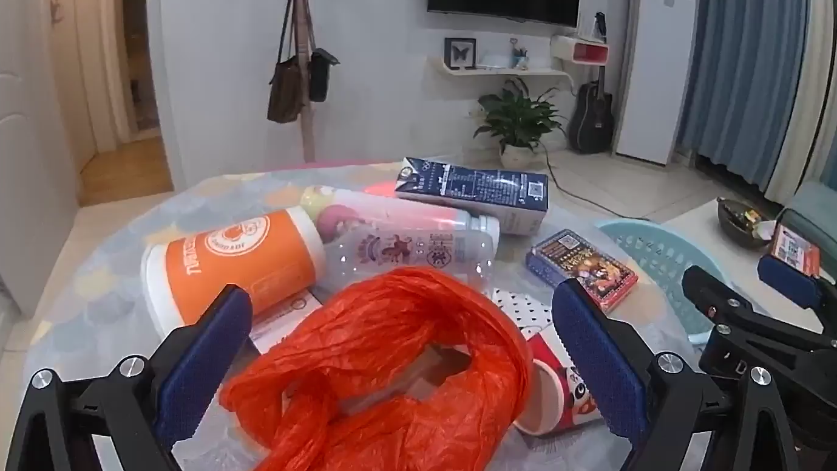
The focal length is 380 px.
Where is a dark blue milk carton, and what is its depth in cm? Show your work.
Location: (474, 193)
Opposite edges: (394, 188), (548, 207)
Size in the image = sqrt((548 - 394)**2 + (207 - 188)**2) = 155 px
Actual size ~ 13.1 cm
Distance = focal length * actual size / size in the image = 380 * 13.1 / 155 = 32.1 cm
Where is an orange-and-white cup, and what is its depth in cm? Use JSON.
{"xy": [234, 273], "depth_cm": 19.3}
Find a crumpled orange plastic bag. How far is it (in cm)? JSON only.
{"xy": [380, 400], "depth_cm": 16.2}
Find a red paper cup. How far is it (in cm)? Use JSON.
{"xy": [556, 394], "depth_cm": 15.6}
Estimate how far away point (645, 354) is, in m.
0.07
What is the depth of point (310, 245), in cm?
22.0
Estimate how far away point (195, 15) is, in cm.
137.7
